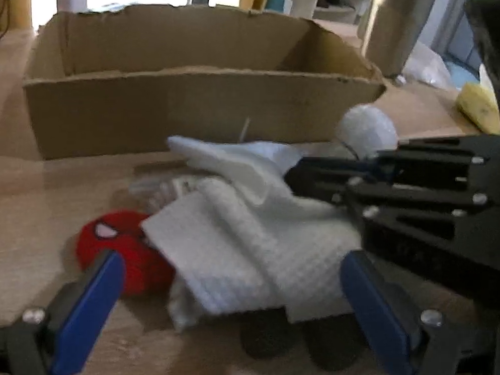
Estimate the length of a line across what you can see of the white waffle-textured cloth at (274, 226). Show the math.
True span ≈ 8.8 cm
Opposite edges: (146, 233), (351, 223)
Span in the image = √((351 − 146)² + (233 − 223)²) = 205 px
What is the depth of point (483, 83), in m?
0.345
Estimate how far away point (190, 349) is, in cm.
12.5
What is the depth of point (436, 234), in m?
0.092
